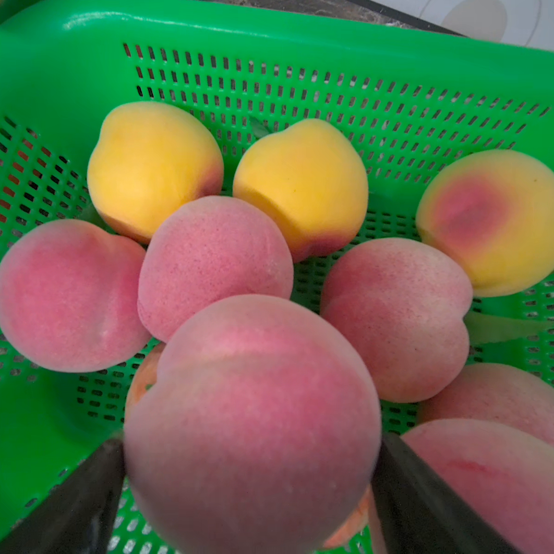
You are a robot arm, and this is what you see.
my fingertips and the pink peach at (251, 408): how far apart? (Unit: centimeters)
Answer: 3 centimeters.
